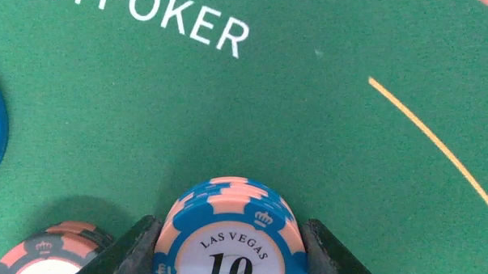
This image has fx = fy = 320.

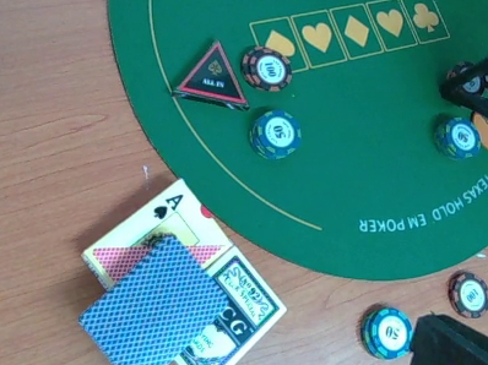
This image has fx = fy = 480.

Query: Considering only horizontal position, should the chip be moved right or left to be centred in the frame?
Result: left
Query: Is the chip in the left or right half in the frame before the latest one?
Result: left
